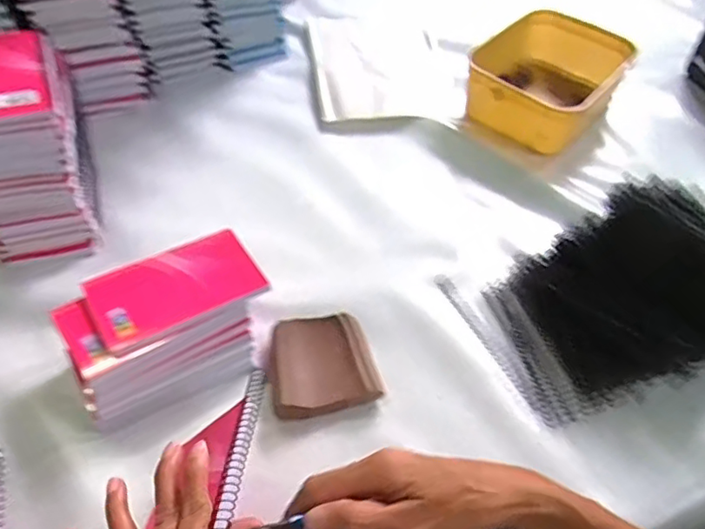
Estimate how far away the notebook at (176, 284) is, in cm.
47.5
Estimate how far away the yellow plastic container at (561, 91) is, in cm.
72.8
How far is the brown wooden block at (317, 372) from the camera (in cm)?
49.2
